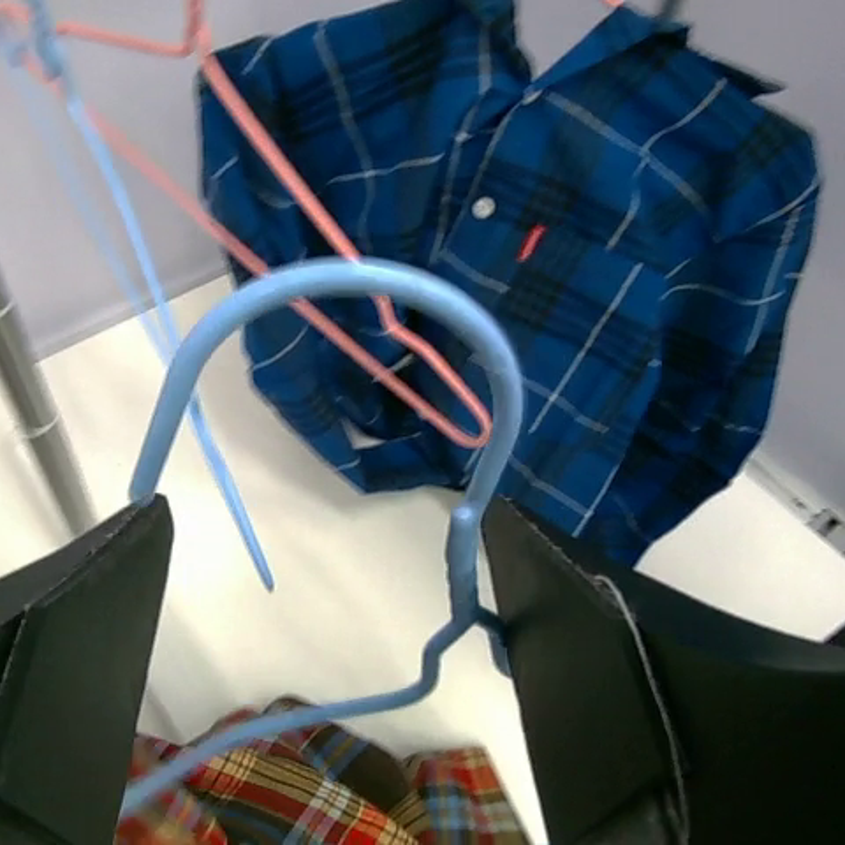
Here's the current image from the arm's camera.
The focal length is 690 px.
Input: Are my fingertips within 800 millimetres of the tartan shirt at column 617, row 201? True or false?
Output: True
